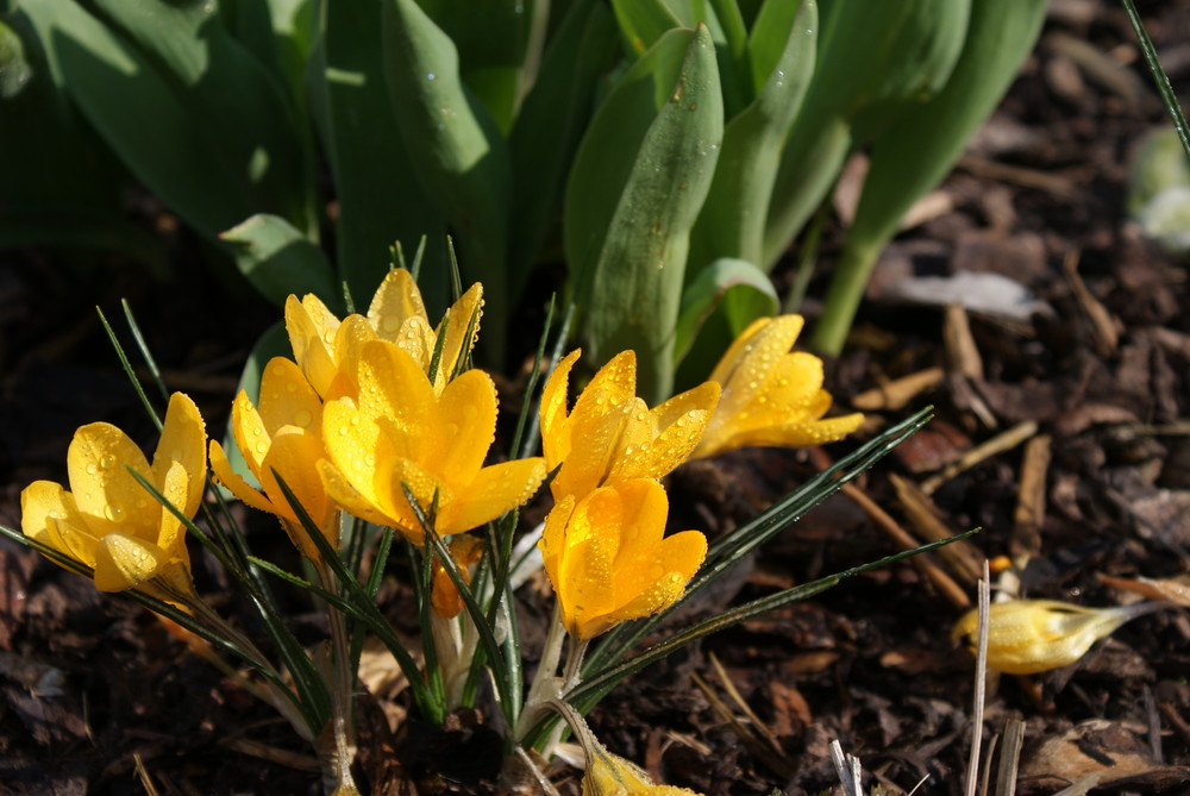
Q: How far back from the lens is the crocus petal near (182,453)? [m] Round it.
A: approximately 0.39 metres
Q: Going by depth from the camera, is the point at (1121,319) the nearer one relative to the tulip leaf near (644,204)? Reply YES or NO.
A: NO
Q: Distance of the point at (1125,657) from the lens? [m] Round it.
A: approximately 0.50 metres
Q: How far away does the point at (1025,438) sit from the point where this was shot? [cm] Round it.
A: approximately 59 centimetres
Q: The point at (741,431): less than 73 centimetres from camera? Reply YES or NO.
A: YES
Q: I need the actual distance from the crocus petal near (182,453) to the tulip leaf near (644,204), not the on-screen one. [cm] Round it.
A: approximately 16 centimetres
